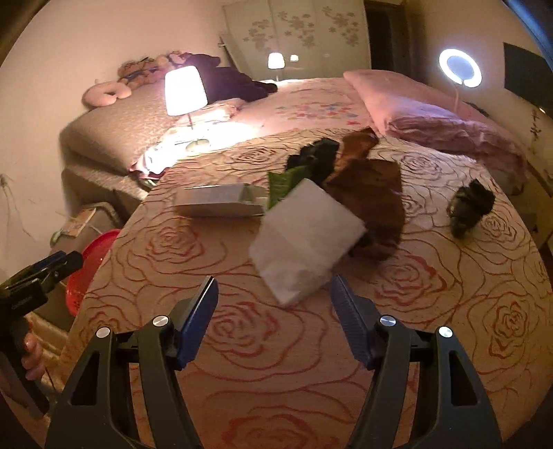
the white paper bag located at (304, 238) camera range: 14 centimeters.
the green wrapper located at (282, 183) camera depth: 18 centimeters.
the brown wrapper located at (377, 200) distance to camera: 14 centimeters.
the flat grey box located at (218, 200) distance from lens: 21 centimeters.
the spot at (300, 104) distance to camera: 102 centimeters.
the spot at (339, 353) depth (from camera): 12 centimeters.
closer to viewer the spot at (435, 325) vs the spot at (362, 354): The spot at (362, 354).
